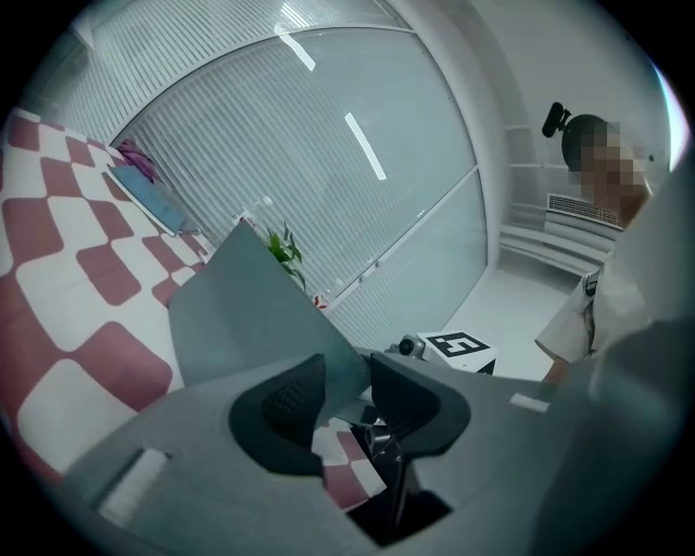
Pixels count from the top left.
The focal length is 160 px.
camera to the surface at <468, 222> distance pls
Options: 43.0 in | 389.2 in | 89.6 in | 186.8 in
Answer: 43.0 in
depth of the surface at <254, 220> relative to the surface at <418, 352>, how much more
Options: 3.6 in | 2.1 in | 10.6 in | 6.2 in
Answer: 10.6 in
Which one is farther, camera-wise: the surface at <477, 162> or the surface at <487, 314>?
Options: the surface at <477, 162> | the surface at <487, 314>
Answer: the surface at <487, 314>
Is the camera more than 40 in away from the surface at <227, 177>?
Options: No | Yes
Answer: No
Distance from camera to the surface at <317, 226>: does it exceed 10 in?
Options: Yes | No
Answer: Yes
